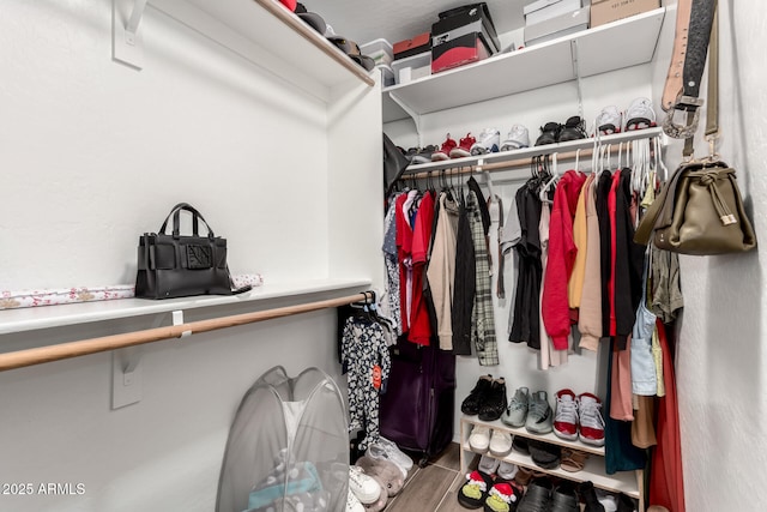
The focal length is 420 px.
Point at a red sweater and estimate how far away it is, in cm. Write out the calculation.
Location: (561, 259)
Opposite edges: (554, 345), (568, 170)
Span in the image = sqrt((568 - 554)**2 + (345 - 170)**2) = 176 px
Actual span ~ 77.5 cm
Depth = focal length * actual span / span in the image = 420 * 77.5 / 176 = 184.9 cm
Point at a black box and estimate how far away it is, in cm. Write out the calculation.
Location: (459, 52)
Opposite edges: (432, 61), (487, 43)
Span in the image = sqrt((487 - 432)**2 + (61 - 43)**2) = 58 px
Actual span ~ 28.6 cm
Depth = focal length * actual span / span in the image = 420 * 28.6 / 58 = 207.1 cm
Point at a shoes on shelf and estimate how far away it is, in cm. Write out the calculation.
Location: (566, 415)
Opposite edges: (566, 390), (566, 439)
Span in the image = 439 - 390 = 49 px
Actual span ~ 23.2 cm
Depth = focal length * actual span / span in the image = 420 * 23.2 / 49 = 198.9 cm
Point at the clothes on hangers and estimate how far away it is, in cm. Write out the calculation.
Location: (364, 374)
Opposite edges: (362, 318), (366, 447)
Span in the image = sqrt((366 - 362)**2 + (447 - 318)**2) = 129 px
Actual span ~ 60.6 cm
Depth = focal length * actual span / span in the image = 420 * 60.6 / 129 = 197.3 cm
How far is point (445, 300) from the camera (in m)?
2.077
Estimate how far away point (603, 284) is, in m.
1.788
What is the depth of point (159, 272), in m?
1.282
